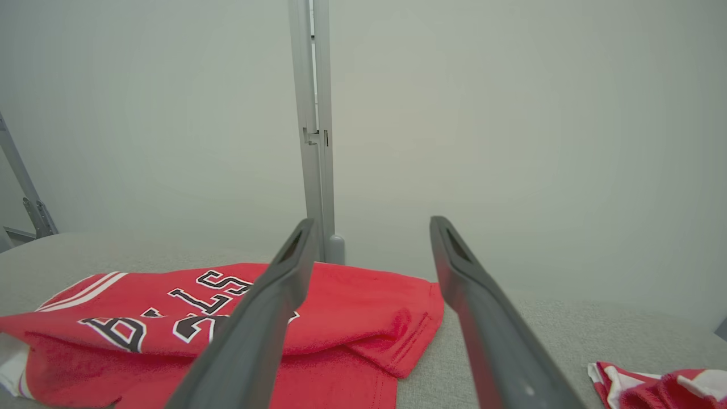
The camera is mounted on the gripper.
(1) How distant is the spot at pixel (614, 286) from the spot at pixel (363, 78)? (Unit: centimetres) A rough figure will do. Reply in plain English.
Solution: The Euclidean distance from the spot at pixel (363, 78) to the spot at pixel (614, 286) measures 71 cm.
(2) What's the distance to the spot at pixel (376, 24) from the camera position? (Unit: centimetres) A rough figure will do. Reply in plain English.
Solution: The spot at pixel (376, 24) lies at roughly 50 cm from the camera.
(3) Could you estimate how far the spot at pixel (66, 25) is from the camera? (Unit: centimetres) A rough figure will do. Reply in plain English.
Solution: The z-distance from the camera to the spot at pixel (66, 25) is 63 cm.
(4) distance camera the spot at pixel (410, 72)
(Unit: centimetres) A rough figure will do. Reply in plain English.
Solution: Looking through the camera, the spot at pixel (410, 72) is about 52 cm away.
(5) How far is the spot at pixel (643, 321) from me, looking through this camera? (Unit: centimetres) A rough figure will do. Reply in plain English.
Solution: The spot at pixel (643, 321) sits 33 cm from the camera.
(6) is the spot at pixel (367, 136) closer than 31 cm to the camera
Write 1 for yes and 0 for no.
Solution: 0
